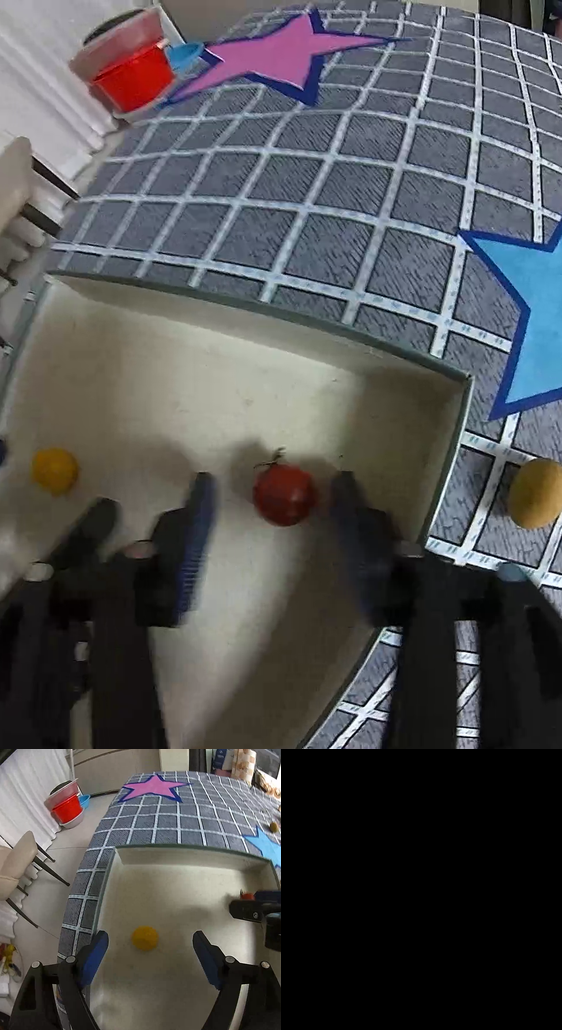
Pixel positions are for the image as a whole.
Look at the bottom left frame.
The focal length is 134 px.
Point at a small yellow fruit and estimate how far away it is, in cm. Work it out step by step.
Position in the image: (145, 941)
Endpoints: (130, 938), (158, 938)
Span in the image = 158 − 130 = 28 px
Real span ≈ 2.6 cm
Depth = focal length × real span ÷ span in the image = 134 × 2.6 ÷ 28 = 12.4 cm
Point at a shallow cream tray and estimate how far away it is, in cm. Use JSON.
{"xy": [192, 856], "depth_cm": 15.0}
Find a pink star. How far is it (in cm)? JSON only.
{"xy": [153, 789], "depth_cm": 26.7}
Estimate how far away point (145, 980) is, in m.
0.116
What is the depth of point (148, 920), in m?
0.141
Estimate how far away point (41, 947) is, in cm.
68.7
